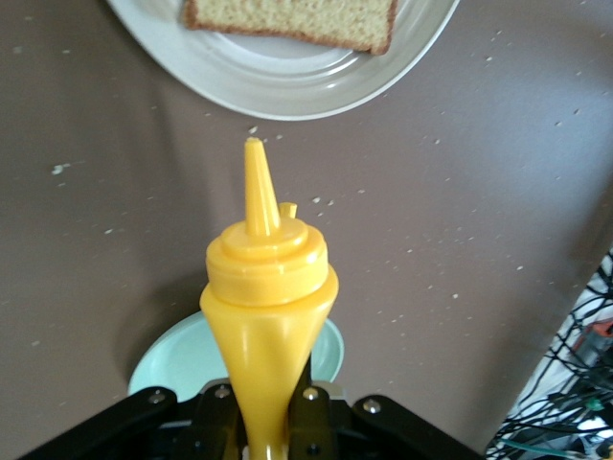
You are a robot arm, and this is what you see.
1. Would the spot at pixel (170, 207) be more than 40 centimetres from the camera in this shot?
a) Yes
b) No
b
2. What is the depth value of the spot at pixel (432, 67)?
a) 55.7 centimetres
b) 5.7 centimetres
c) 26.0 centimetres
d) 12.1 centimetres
c
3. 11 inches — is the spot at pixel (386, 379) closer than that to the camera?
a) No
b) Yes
a
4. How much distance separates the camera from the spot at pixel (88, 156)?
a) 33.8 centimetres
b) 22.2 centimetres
b
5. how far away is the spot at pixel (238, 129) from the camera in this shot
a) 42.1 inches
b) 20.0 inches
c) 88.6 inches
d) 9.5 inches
d
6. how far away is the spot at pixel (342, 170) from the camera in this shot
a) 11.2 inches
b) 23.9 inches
a
